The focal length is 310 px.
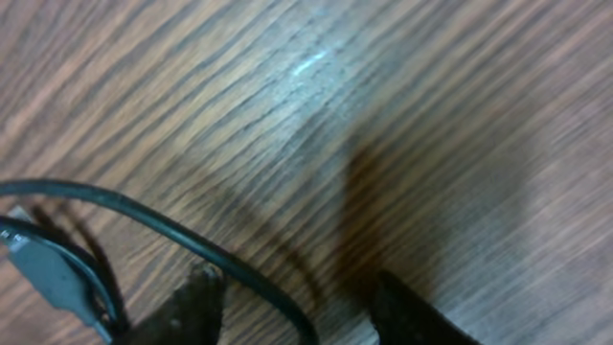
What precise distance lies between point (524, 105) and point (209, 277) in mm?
99

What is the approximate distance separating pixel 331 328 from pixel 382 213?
0.04 meters

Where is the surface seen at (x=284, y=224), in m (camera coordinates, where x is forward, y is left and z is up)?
(0.101, 0.006, -0.017)

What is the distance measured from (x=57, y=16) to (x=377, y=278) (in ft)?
0.45

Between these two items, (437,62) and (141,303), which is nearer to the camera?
(437,62)

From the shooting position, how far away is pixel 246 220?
0.10m

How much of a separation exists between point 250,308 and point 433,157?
0.08m

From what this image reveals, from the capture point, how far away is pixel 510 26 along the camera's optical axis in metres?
0.09

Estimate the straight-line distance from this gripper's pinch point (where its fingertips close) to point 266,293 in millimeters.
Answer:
16

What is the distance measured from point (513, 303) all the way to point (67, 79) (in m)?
0.16

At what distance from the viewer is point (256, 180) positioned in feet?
0.33

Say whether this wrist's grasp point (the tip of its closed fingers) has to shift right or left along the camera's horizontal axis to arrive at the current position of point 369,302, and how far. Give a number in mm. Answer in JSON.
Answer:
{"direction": "right", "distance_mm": 21}

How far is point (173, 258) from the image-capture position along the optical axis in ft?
0.35

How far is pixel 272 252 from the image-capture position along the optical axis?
4.03 inches

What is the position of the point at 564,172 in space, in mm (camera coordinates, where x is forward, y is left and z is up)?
(87, -74, -1)

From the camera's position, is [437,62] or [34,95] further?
[34,95]

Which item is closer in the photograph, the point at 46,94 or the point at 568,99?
the point at 568,99

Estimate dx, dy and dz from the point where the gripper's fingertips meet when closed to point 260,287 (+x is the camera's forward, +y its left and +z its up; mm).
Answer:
(8, 14, -4)

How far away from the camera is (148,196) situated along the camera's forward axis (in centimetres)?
10.7

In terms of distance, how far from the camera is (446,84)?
89mm

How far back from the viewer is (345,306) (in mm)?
101

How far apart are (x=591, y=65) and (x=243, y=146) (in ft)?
0.33

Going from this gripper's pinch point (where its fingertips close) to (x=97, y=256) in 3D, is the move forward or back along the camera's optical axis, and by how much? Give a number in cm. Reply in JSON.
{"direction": "forward", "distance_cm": 1.8}

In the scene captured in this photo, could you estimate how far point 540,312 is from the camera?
92mm

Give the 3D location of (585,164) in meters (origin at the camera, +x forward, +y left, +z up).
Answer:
(0.086, -0.079, 0.002)
